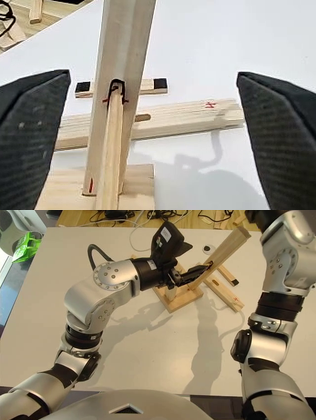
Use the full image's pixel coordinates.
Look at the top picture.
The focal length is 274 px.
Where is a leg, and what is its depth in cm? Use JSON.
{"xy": [124, 54], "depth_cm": 15.1}
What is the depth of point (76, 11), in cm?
62.2
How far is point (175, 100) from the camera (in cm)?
39.3
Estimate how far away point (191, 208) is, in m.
0.271
